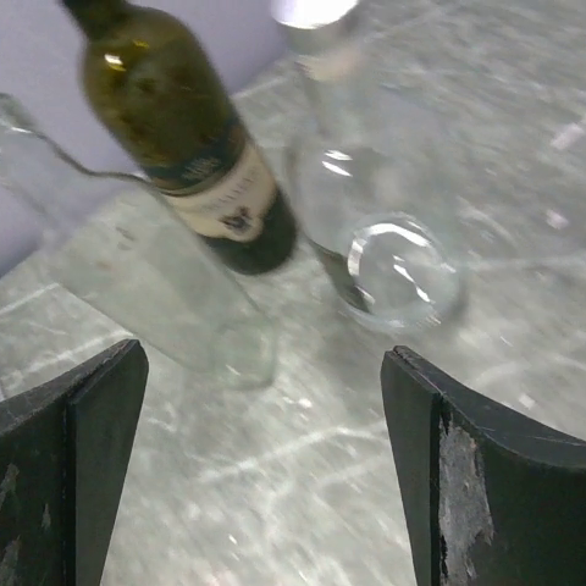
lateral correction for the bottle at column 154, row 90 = left
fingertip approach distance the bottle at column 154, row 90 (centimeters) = 18.0
